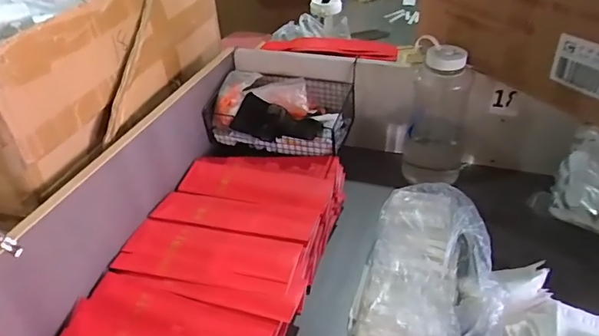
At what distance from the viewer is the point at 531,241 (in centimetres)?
81.8

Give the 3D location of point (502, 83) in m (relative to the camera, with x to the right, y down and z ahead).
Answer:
(0.370, -0.154, 0.853)

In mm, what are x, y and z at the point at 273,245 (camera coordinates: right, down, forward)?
(-40, 120, 730)

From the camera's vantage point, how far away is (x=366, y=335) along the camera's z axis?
62.0 centimetres

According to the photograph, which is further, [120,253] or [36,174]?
[120,253]

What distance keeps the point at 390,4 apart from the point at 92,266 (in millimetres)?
1457

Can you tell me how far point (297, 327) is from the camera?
2.216 feet

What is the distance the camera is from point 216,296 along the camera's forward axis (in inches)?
26.22

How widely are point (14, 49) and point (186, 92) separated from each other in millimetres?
308

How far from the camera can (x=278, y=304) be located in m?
0.64

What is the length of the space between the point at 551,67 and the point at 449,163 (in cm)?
26.7

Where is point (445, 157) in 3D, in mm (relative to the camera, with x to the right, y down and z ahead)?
(289, -21, 930)

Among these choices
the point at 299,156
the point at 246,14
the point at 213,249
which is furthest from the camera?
the point at 246,14

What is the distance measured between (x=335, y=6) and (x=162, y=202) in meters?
0.77

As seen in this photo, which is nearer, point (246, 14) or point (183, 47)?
point (183, 47)

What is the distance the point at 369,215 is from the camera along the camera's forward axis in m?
0.86

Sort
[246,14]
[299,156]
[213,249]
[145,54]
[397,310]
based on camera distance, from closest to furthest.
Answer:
1. [397,310]
2. [213,249]
3. [145,54]
4. [299,156]
5. [246,14]

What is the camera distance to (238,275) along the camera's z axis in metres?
0.69

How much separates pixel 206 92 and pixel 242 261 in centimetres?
36.4

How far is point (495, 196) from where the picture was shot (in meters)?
0.88

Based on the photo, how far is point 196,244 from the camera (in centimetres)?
74.3

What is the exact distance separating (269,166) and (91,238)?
1.090 feet

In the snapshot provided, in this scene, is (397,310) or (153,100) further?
(153,100)
